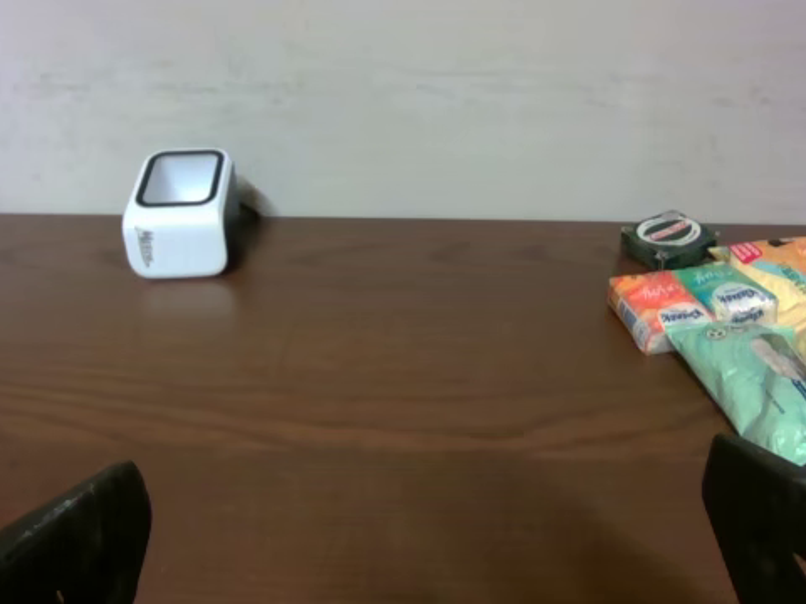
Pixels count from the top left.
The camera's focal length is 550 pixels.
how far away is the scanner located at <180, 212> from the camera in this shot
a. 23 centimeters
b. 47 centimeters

b. 47 centimeters

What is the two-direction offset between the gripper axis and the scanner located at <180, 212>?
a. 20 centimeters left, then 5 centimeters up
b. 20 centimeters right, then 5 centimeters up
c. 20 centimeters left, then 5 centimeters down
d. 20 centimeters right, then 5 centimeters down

c. 20 centimeters left, then 5 centimeters down

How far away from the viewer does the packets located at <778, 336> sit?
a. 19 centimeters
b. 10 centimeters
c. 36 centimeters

c. 36 centimeters

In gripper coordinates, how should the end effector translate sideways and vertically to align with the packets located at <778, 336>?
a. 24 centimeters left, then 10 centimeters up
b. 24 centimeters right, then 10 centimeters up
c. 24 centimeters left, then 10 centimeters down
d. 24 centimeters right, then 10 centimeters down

d. 24 centimeters right, then 10 centimeters down

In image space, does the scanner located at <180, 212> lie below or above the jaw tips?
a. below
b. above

b. above

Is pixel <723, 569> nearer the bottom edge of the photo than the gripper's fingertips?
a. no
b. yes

b. yes

